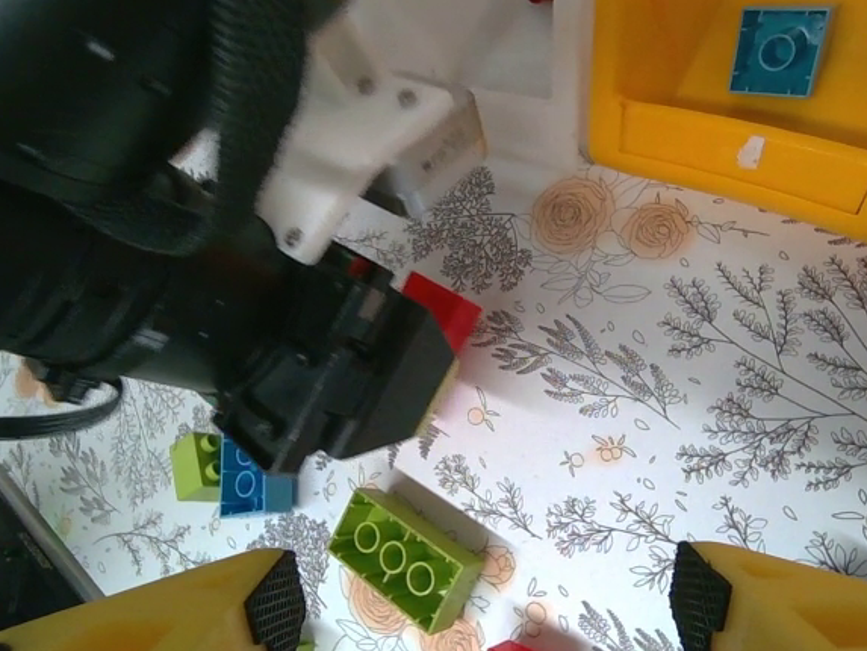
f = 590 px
| the yellow bin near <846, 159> left/right from fingers (centimeters; use signs: + is right) | +12 |
| the blue lego near <779, 38> position wrt fingertips (centimeters; positive means right and down and forward) | [+12, -8, +19] |
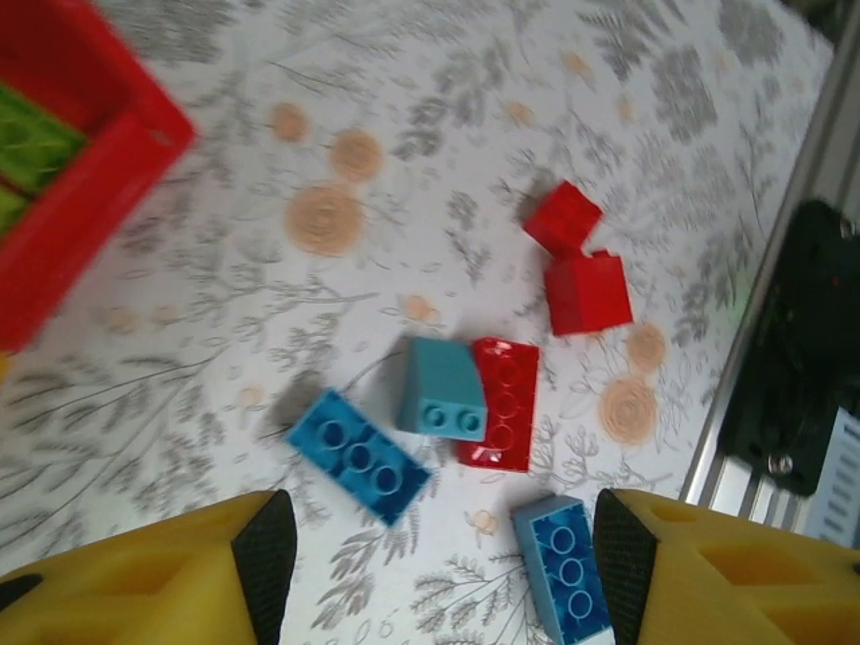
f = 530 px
| the red lego near <505, 363> left/right from fingers (centimeters; count right as positive) | +3 |
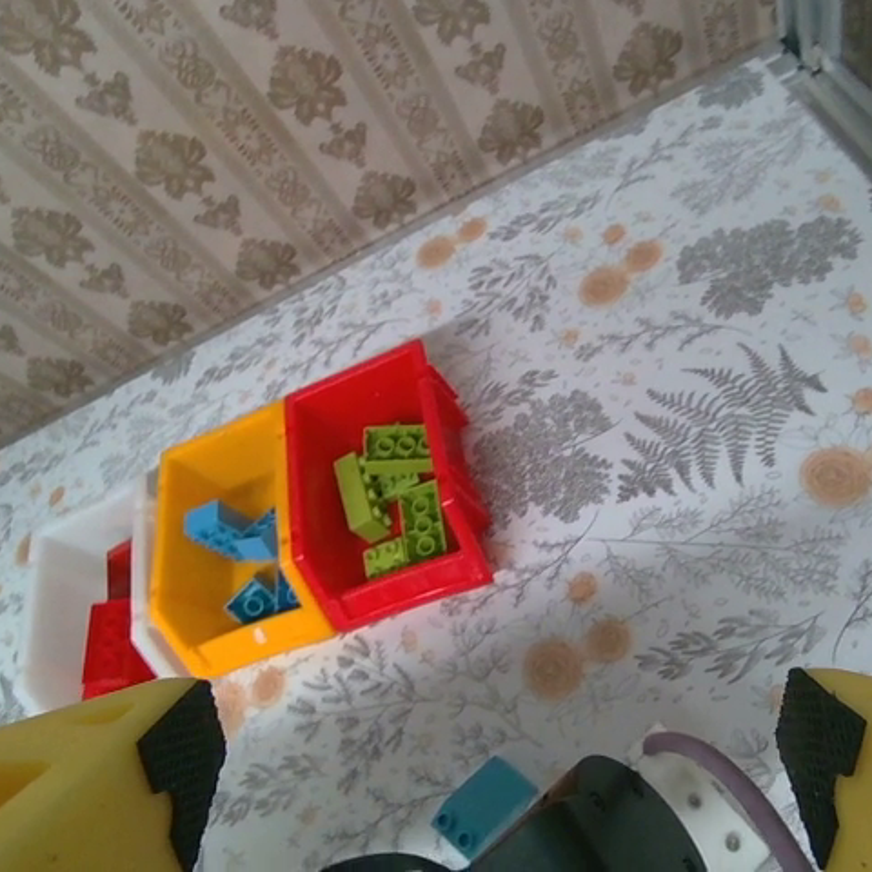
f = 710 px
| the lime green lego near <369, 522> left/right from fingers (centimeters; positive means right) | -9 |
